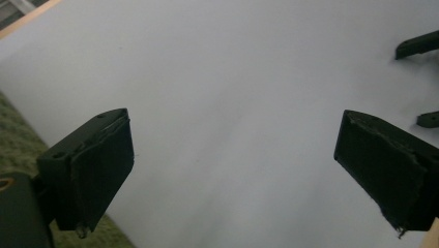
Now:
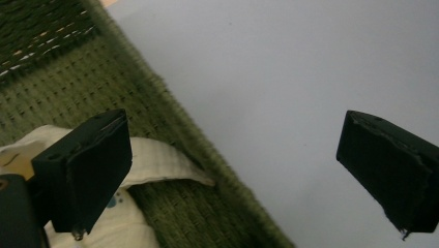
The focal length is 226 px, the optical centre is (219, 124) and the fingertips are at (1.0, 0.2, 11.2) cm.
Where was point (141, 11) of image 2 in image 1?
[24, 50]
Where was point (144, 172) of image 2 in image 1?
out of view
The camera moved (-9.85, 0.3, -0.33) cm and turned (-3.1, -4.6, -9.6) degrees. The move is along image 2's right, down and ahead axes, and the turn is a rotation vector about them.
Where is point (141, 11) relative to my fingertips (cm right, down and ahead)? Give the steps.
In image 1: (24, 50)
Lens distortion: small
Without the rotation = (24, 50) rotated by (3.1, 4.6, 9.6) degrees = (65, 12)
Disparity in x = 65 − 141 = -76 px
Pixels from centre = 65 − 219 = -154 px
Depth = (focal length × move right − pixels from centre × move ahead) / disparity = (226 × (-9.85) − (-154) × (-0.33)) / (-76) = (-2226.1 − 50.82) / (-76) = -2276.92 / (-76) = 30.0 cm
Right of the camera ≈ -10.5 cm
Down from the camera ≈ -15.1 cm
From the fingertips = (right, down, depth) − fingertips = (-10.5, -15.1, 30.0) − (1.0, 0.2, 11.2) = (-11.5, -15.3, 18.8) cm
Would the fingertips close on that exact spot? no
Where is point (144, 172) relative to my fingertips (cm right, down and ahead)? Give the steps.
In image 1: out of view, so can't triangulate
Estimated depth ≈ 17.4 cm
Right of the camera = (x − centre x) × depth / focal length = (144 − 219) × 17.4 / 226 = -5.8 cm
Down from the camera = (y − centre y) × depth / focal length = (172 − 124) × 17.4 / 226 = 3.7 cm
From the fingertips = (right, down, depth) − fingertips = (-5.8, 3.7, 17.4) − (1.0, 0.2, 11.2) = (-6.8, 3.5, 6.2) cm
Would the fingertips close on that exact spot? no
